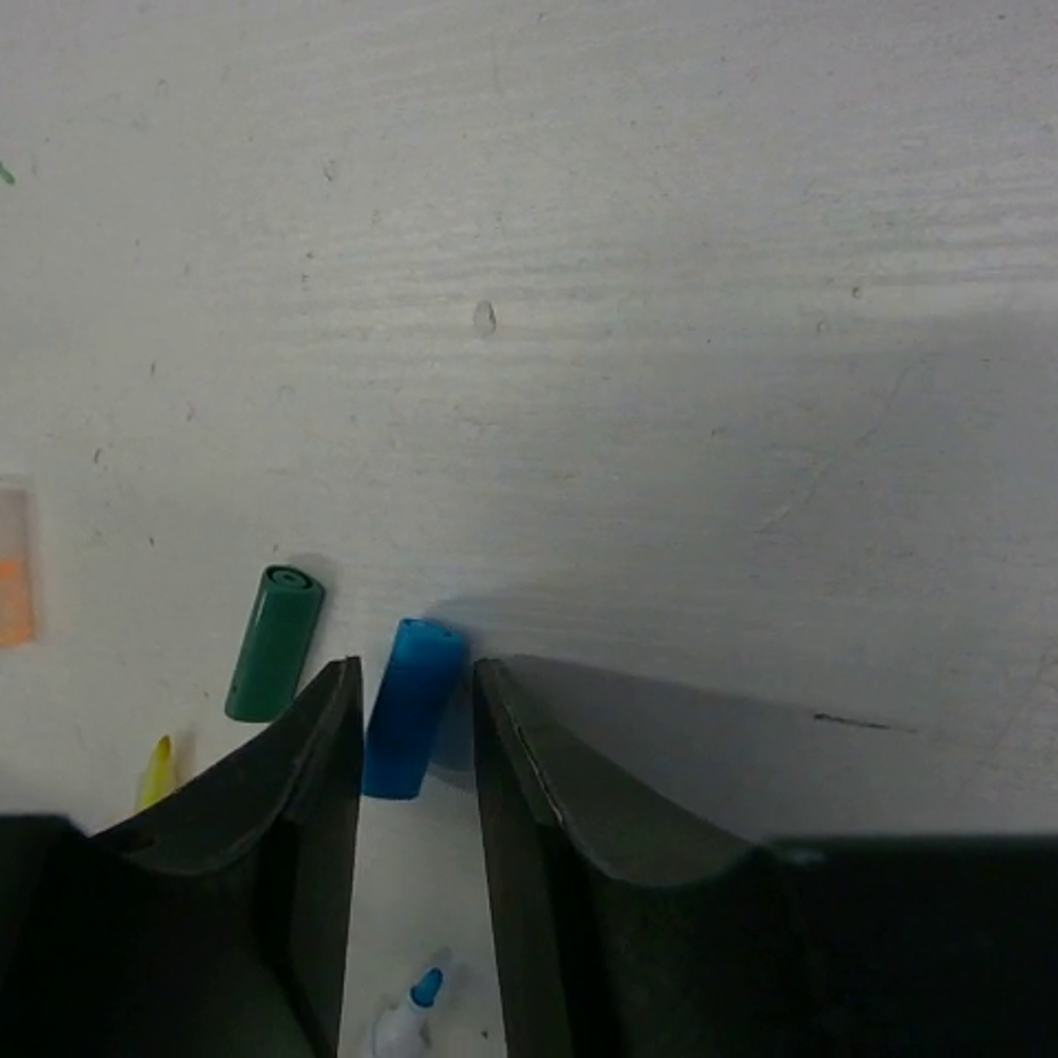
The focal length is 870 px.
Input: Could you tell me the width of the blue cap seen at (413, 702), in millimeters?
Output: Approx. 12mm
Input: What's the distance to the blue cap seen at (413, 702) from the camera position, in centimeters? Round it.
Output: Approx. 15cm
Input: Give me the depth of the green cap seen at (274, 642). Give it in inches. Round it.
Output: Approx. 7in
